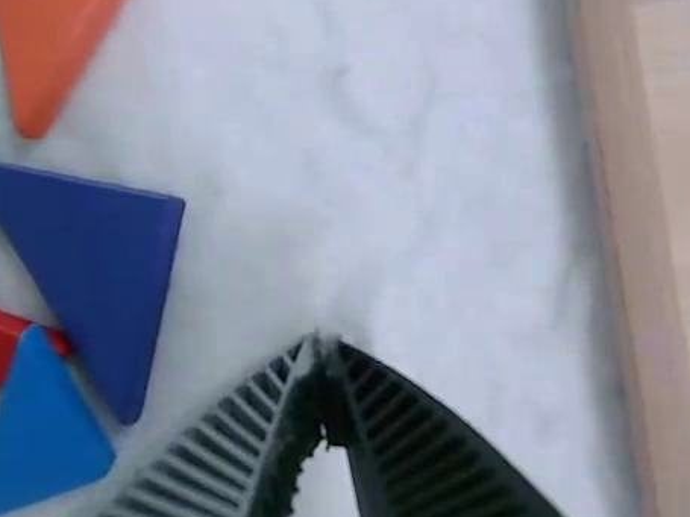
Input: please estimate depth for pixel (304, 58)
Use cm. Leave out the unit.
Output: 14.5
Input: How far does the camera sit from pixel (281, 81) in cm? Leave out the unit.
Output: 14.6
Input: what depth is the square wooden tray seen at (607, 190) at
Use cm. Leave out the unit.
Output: 13.6
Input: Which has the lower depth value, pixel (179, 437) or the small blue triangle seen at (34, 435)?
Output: pixel (179, 437)
